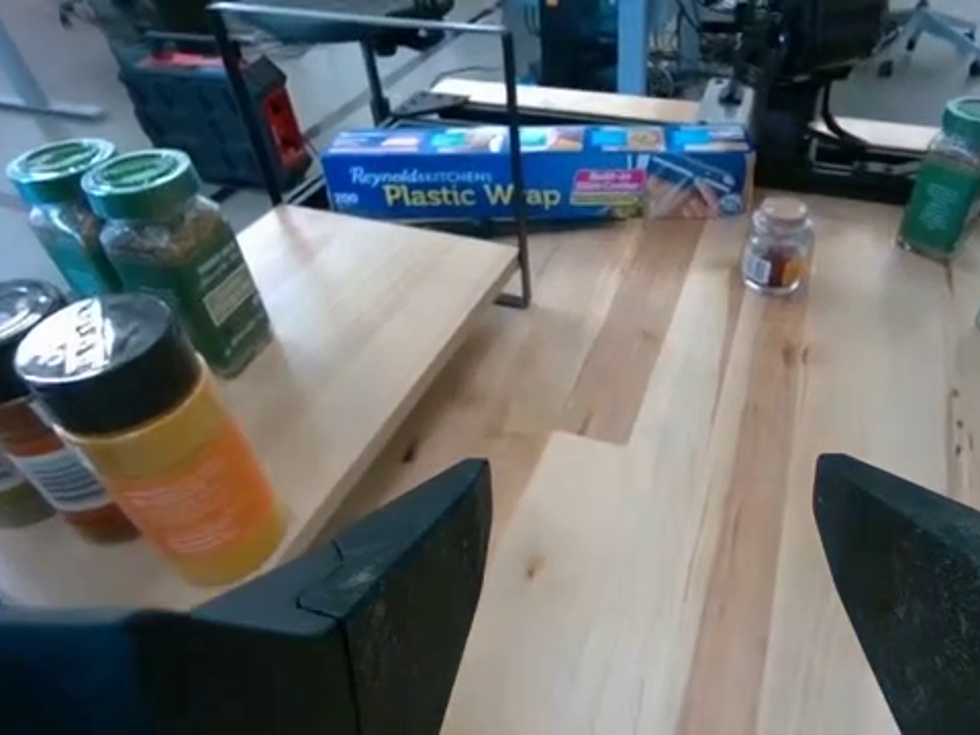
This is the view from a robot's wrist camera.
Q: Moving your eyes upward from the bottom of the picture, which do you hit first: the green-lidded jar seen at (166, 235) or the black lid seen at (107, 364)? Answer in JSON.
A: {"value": "the black lid"}
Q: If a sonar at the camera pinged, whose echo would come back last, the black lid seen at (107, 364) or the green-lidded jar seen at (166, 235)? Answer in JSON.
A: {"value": "the green-lidded jar"}
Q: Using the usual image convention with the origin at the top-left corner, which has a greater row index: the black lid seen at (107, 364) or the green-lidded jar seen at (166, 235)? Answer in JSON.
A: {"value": "the black lid"}
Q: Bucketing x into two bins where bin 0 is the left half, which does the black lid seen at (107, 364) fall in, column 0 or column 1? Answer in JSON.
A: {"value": "column 0"}
